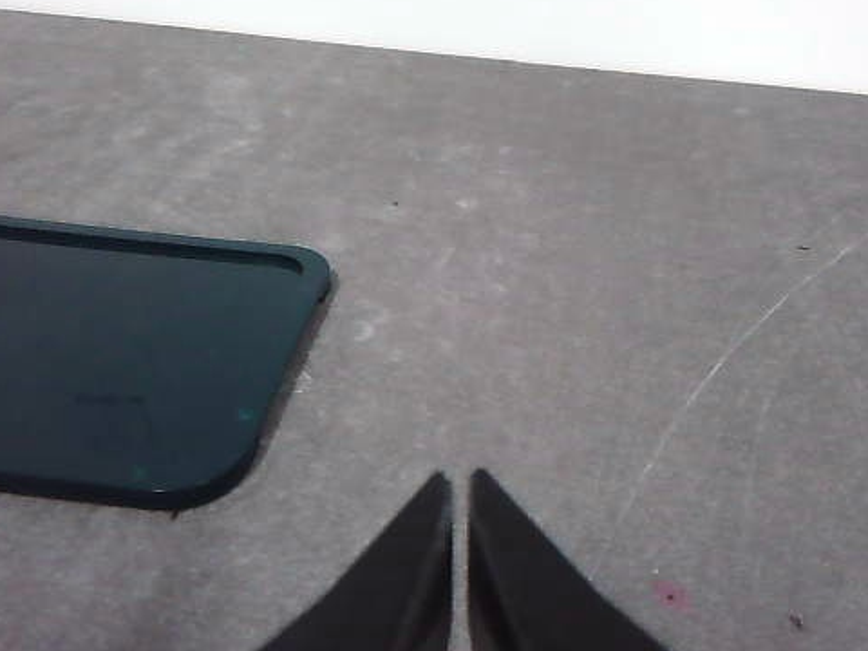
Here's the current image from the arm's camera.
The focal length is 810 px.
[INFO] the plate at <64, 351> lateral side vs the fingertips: left
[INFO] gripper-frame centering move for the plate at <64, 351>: 0.156 metres to the left; 0.064 metres down
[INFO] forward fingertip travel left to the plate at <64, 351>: 0.193 metres
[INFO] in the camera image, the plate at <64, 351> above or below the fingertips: above
